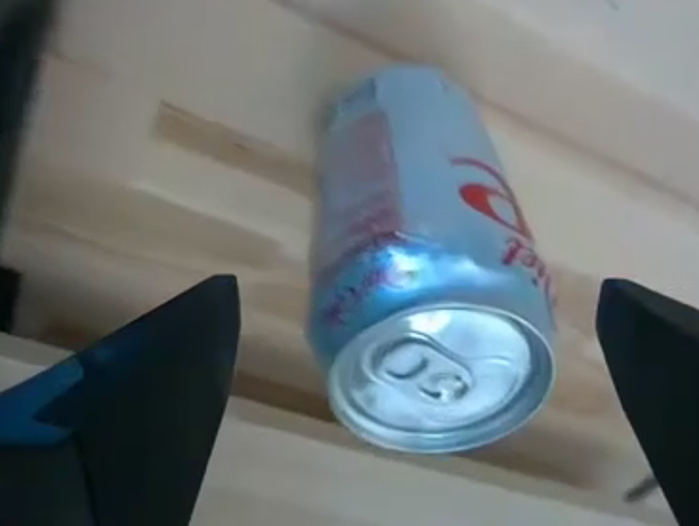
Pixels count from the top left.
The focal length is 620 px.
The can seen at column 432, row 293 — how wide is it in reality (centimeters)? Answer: Something like 5.6 cm.
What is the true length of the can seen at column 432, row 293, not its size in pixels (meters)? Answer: 0.123 m.
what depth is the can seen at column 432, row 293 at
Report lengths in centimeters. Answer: Its depth is about 13.5 cm.
